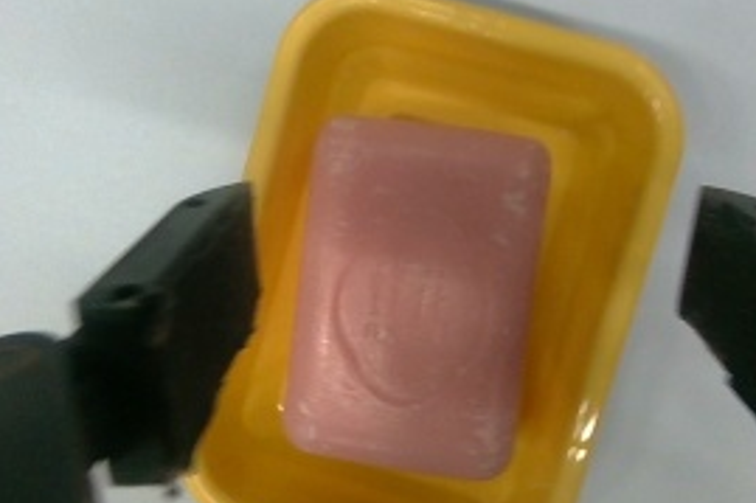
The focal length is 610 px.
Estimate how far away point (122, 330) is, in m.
0.055
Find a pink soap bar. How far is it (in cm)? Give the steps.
Location: (428, 189)
Opposite edges: (391, 468), (436, 128)
Span in the image = sqrt((436 - 391)**2 + (468 - 128)**2) = 343 px
Actual span ~ 7.4 cm
Distance from the camera = focal length * actual span / span in the image = 610 * 7.4 / 343 = 13.2 cm
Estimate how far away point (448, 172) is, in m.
0.128
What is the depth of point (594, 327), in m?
0.136
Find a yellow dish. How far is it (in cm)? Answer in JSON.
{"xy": [394, 51], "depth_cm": 15.0}
